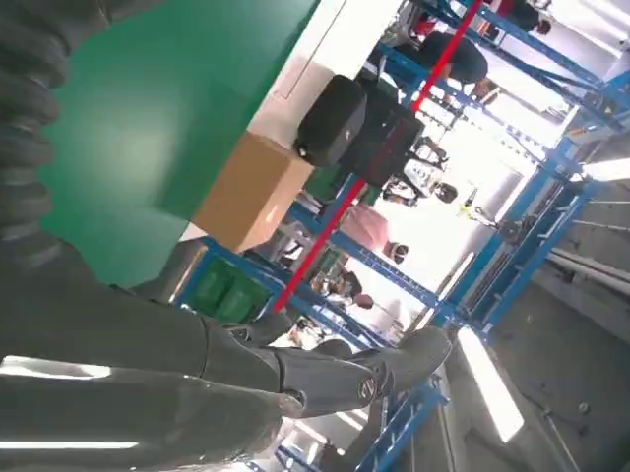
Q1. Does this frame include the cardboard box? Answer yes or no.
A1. Yes.

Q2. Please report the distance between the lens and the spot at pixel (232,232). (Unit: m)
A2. Around 0.827 m.

